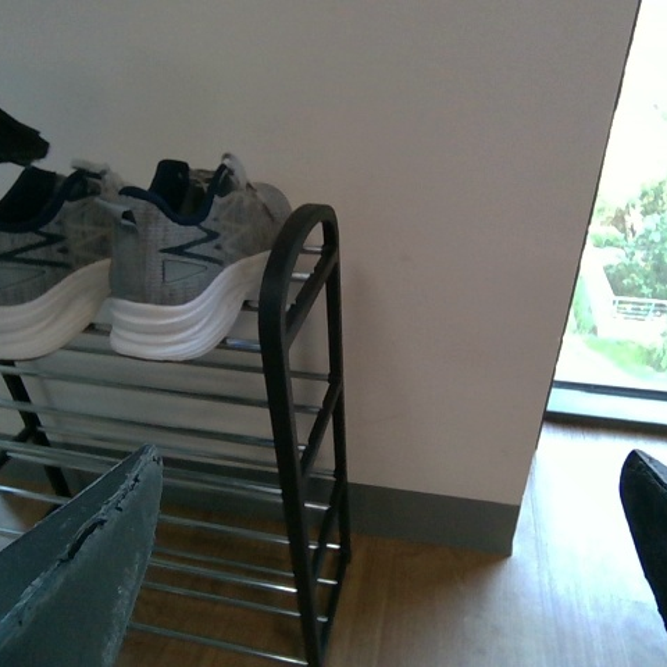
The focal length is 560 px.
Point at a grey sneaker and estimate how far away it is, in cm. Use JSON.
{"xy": [27, 263], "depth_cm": 38.3}
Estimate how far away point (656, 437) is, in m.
1.071
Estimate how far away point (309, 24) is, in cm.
49.1
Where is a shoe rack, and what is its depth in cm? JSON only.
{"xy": [211, 600], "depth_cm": 79.5}
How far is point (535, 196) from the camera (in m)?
0.545
